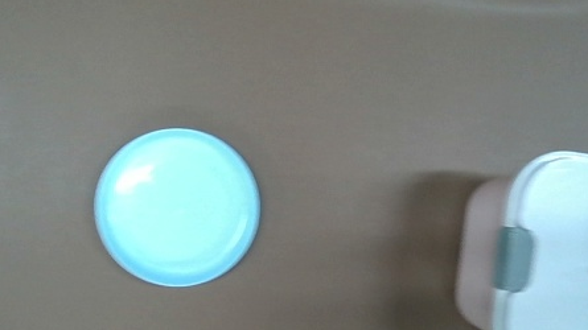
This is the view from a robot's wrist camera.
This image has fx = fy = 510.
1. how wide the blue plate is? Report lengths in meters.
0.192m.
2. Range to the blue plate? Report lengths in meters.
0.613m.
